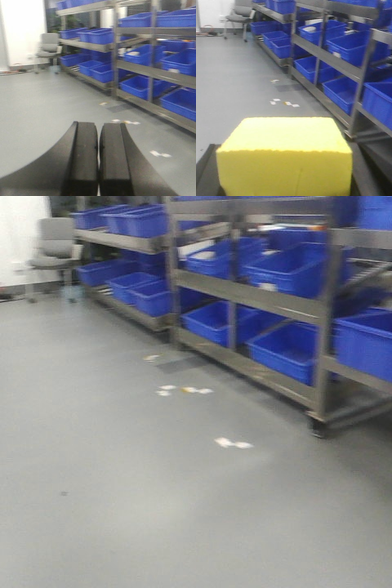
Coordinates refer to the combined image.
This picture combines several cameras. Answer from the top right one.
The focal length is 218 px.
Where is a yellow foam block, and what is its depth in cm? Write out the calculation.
Location: (284, 150)
Endpoints: (217, 164), (352, 164)
Span in the image = 352 - 217 = 135 px
Actual span ≈ 5.0 cm
Depth = focal length · actual span / span in the image = 218 · 5.0 / 135 = 8.1 cm
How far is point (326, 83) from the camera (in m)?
2.073
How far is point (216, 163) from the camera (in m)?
0.094
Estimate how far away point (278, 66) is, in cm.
310.5
